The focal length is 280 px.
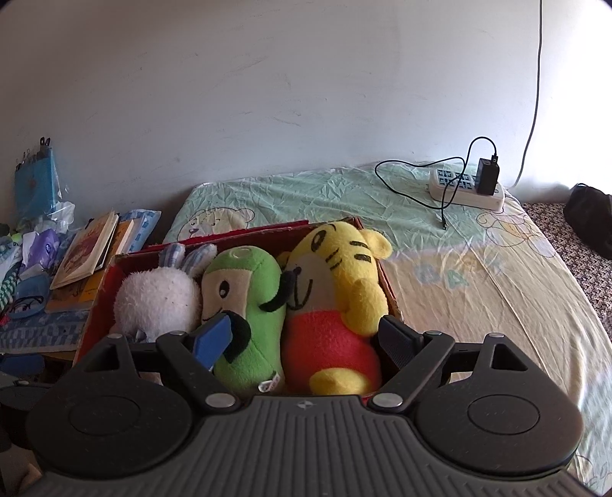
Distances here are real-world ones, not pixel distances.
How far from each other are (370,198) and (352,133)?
176mm

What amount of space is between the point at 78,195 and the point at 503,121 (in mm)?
1234

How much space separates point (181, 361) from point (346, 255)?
6.50 inches

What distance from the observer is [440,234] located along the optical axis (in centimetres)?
45.9

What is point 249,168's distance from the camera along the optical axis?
662mm

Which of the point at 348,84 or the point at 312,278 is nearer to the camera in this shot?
the point at 312,278

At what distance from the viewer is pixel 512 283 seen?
357 mm

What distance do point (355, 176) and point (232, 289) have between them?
0.49 m

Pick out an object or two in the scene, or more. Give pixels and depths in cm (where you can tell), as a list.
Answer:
- red cardboard box (96, 306): 23.1 cm
- bed (478, 275): 38.0 cm
- white bunny (155, 302): 18.3 cm
- green plush (245, 302): 20.2 cm
- dark bag (591, 214)
- power strip (465, 187): 50.5 cm

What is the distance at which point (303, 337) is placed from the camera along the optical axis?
0.22 metres

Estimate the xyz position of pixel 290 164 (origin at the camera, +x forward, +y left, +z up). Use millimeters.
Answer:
(659, 39, 199)

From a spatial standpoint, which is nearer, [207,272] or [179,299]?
[179,299]

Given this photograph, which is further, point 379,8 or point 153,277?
point 379,8

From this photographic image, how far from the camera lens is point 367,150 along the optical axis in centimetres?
64.4

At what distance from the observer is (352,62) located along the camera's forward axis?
50.4cm

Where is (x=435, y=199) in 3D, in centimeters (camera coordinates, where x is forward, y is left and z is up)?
(53.7, -26.3, 10.0)

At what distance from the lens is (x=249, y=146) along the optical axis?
24.58 inches

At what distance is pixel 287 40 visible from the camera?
1.538 feet
